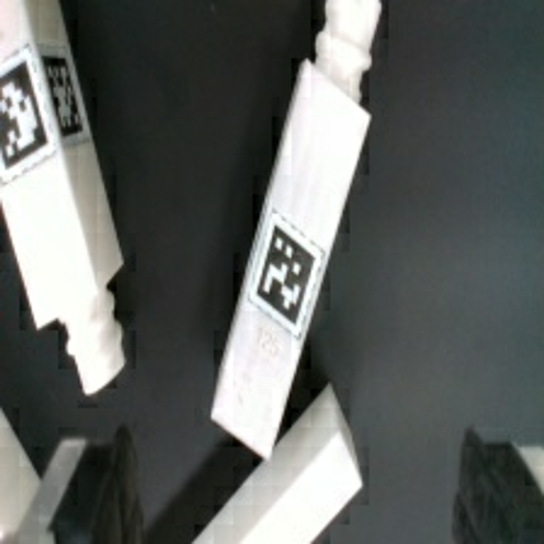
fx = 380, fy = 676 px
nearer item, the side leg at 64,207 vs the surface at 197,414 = The side leg at 64,207.
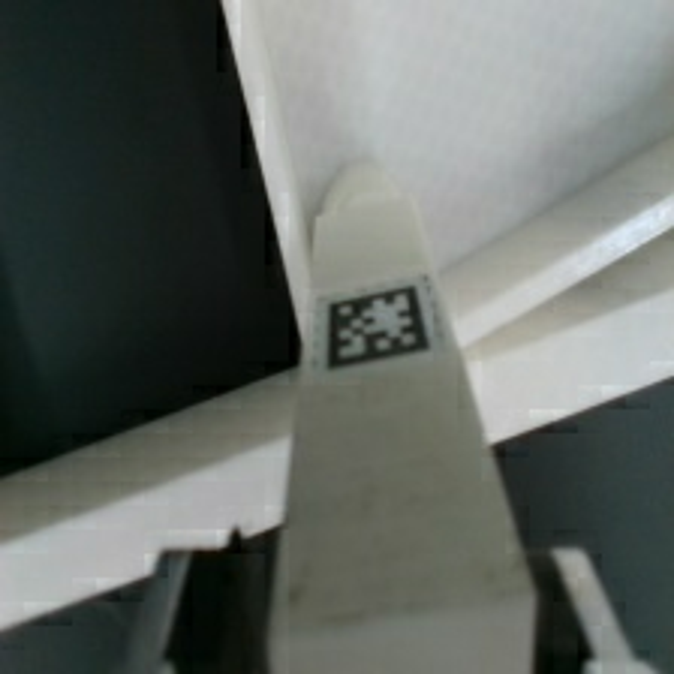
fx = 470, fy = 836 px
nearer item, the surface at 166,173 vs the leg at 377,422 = The leg at 377,422.
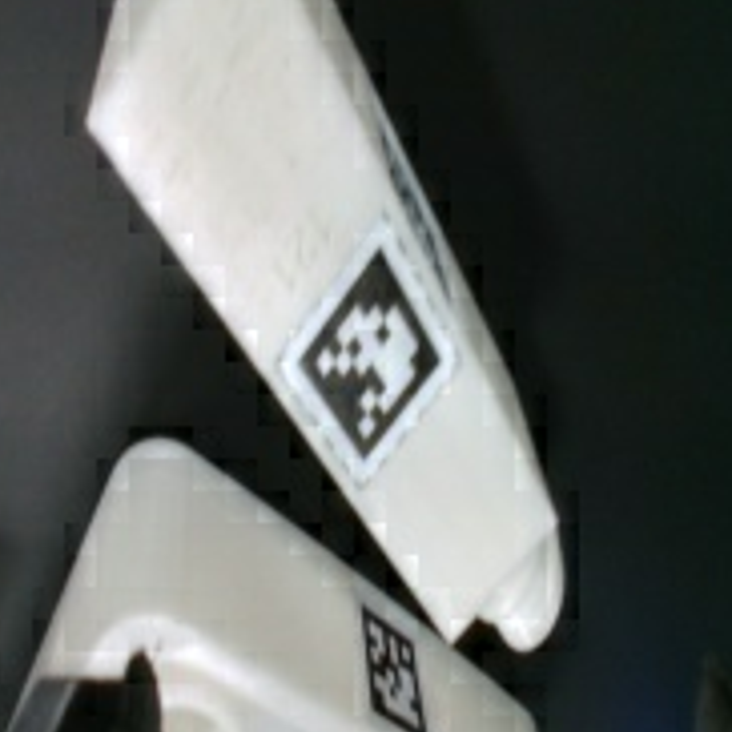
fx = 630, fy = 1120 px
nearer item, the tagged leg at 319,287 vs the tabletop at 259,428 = The tagged leg.
